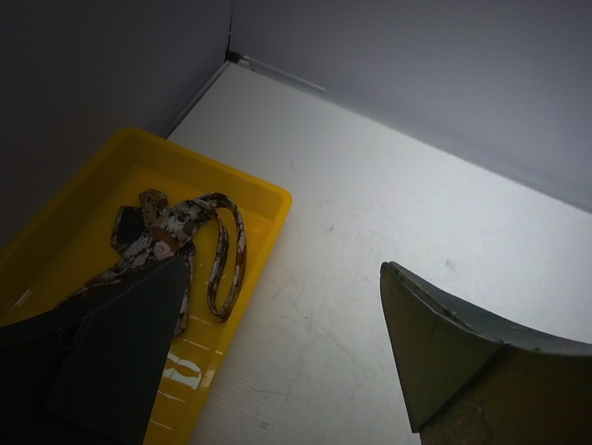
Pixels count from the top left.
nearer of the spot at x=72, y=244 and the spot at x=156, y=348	spot at x=156, y=348
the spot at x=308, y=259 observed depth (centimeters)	50.7
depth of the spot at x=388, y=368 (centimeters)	44.6
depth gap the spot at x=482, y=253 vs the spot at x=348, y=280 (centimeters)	8.4
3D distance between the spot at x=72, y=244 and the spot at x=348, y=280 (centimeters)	35.4
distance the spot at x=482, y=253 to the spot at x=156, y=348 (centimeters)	58.4
